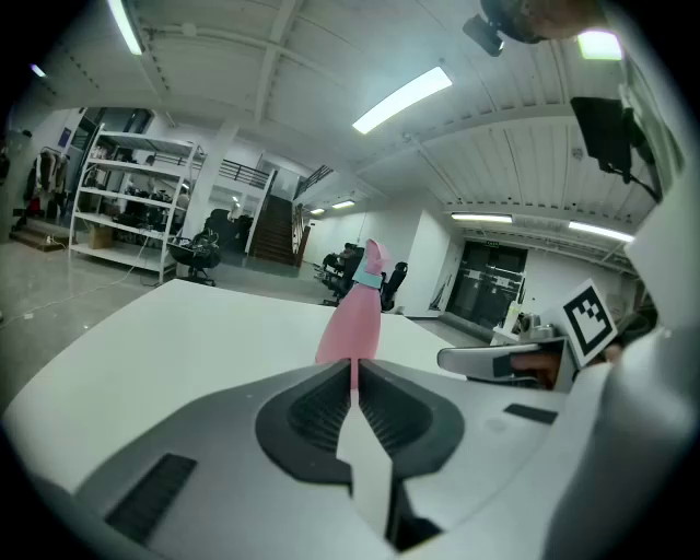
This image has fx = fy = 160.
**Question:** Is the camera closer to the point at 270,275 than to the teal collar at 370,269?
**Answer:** No.

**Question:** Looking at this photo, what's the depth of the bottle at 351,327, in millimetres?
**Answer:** 188 millimetres.

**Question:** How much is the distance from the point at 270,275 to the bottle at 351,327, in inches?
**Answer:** 112.8 inches.

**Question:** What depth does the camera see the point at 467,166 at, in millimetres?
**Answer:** 1923 millimetres.

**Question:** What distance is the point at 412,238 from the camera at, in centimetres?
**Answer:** 313.5 centimetres.

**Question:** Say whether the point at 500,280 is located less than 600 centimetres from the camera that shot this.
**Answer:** Yes.

